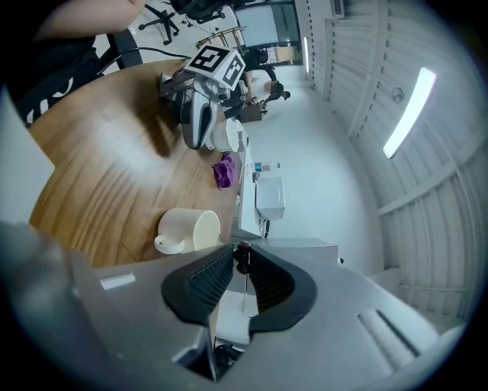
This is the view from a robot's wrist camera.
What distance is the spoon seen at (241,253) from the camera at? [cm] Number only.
10
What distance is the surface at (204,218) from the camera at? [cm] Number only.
18
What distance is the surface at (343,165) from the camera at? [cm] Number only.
157
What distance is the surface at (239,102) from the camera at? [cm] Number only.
137
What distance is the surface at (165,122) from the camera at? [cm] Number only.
19
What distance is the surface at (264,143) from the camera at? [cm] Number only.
220
